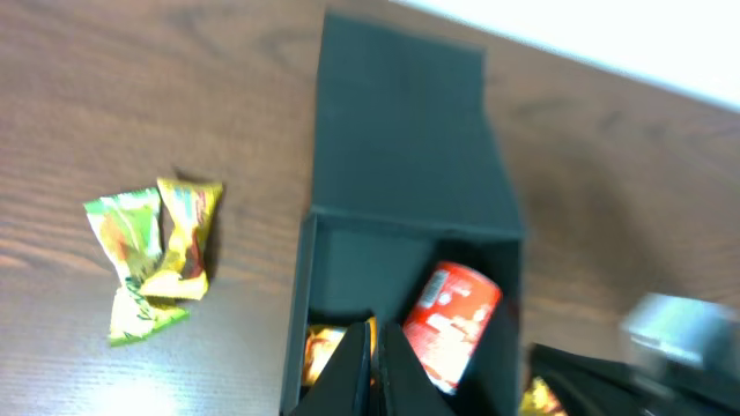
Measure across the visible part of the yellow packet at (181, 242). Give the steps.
Physical span ≈ 9.8 cm
Edge pixels: (173, 297), (190, 182)
Span in the image = √((190 − 173)² + (297 − 182)²) = 116 px
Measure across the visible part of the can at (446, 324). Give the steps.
Physical span ≈ 6.5 cm
Edge pixels: (413, 308), (478, 340)
Span in the image = √((478 − 413)² + (340 − 308)²) = 72 px
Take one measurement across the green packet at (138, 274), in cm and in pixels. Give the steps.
Physical span ≈ 12.4 cm
Edge pixels: (123, 193), (150, 334)
Span in the image = √((150 − 123)² + (334 − 193)²) = 144 px
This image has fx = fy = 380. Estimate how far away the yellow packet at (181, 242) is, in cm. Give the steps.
Depth = focal length × physical span ÷ span in the image = 380 × 9.8 ÷ 116 = 32.1 cm
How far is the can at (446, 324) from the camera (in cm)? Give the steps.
Depth = focal length × physical span ÷ span in the image = 380 × 6.5 ÷ 72 = 34.3 cm
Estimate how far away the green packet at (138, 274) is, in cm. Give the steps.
Depth = focal length × physical span ÷ span in the image = 380 × 12.4 ÷ 144 = 32.7 cm
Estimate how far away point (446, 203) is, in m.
0.341
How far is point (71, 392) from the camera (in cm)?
30.2
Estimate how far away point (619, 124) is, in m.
0.516
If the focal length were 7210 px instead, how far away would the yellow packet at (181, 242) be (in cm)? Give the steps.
Depth = focal length × physical span ÷ span in the image = 7210 × 9.8 ÷ 116 = 609.1 cm
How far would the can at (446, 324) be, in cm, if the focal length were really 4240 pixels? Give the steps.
Depth = focal length × physical span ÷ span in the image = 4240 × 6.5 ÷ 72 = 382.8 cm
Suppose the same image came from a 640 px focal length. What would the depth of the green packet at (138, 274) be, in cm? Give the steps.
Depth = focal length × physical span ÷ span in the image = 640 × 12.4 ÷ 144 = 55.1 cm
